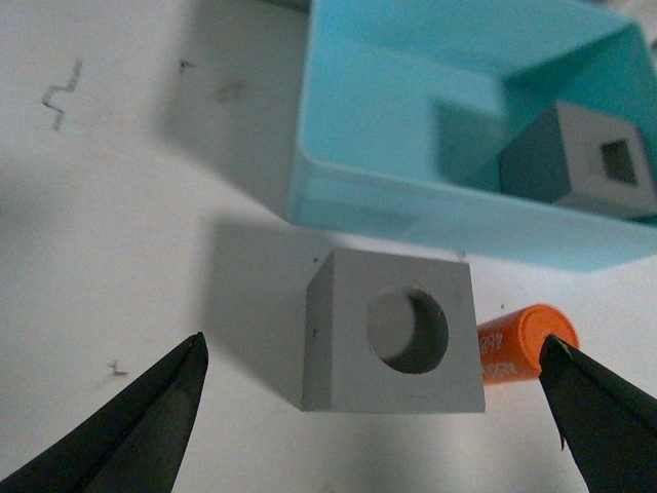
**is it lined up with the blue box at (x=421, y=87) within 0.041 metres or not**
No.

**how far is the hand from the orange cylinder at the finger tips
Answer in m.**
Around 0.186 metres.

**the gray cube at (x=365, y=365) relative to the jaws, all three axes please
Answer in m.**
Right by 0.011 metres / down by 0.087 metres / forward by 0.077 metres.

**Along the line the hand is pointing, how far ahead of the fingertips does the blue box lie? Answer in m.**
Around 0.368 metres.

